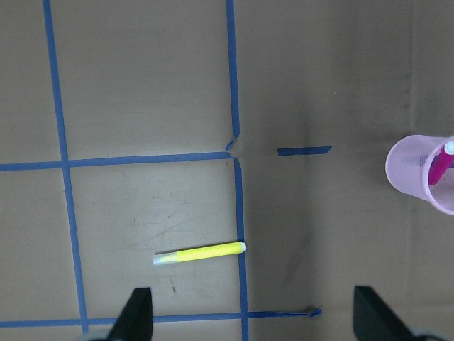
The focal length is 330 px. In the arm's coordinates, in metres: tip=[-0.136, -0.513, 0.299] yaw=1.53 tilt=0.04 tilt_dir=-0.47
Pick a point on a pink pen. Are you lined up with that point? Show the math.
Pink pen: at (442, 165)
Going straight down, the gripper lands at: (240, 183)
Gap right in the image ~ 0.229 m
Gap up in the image ~ 0.033 m
Image right, in the arm's axes = (cos(yaw), sin(yaw)) = (cos(1.53), sin(1.53)) = (0.041, 0.999)
Image up, in the arm's axes = (-sin(yaw), cos(yaw)) = (-0.999, 0.041)
Move = gap right * image right + gap up * image up = 0.229 * (0.041, 0.999) + 0.033 * (-0.999, 0.041) = (-0.024, 0.230) m
Target = tip + move = (-0.136, -0.513) + (-0.024, 0.230) = (-0.160, -0.283) m
Distance to move = sqrt((-0.024)**2 + 0.230**2) = 0.231 m
Lined up (within 0.02 m)? 0.231 >= 0.02, so no
